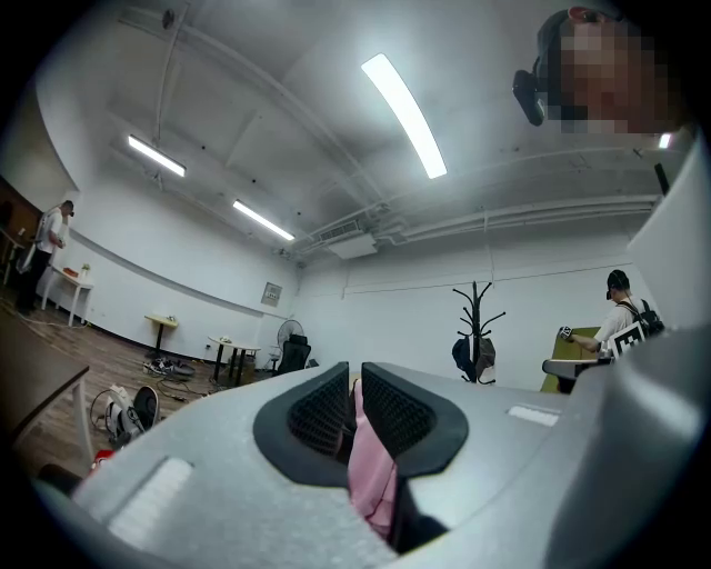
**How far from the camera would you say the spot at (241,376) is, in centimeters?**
289.3

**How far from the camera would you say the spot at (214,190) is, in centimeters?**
261.7

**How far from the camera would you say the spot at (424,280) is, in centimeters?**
259.9

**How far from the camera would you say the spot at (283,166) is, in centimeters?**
231.7

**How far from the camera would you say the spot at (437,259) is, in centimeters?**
259.4

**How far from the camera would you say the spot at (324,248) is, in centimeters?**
416.6

